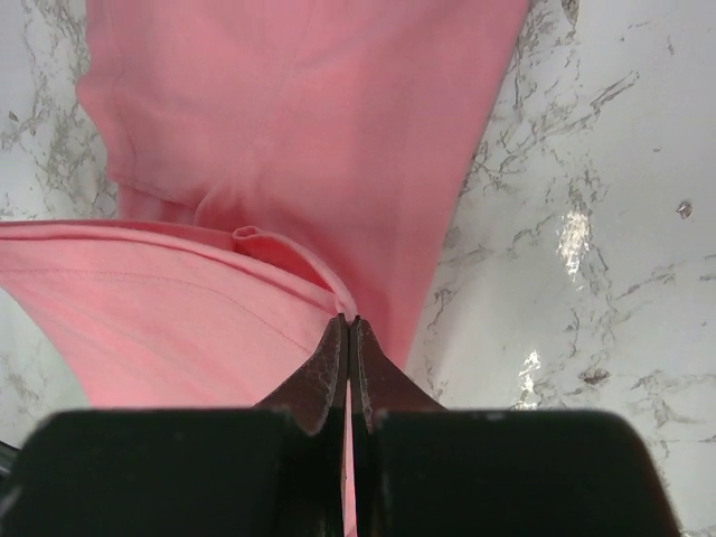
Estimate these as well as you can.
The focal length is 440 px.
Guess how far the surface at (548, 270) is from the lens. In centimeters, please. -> 20.1
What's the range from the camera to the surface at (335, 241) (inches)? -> 8.8
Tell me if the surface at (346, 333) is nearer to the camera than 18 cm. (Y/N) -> Y
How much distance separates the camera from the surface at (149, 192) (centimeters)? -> 25.7
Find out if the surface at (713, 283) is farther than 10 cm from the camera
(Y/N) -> Y
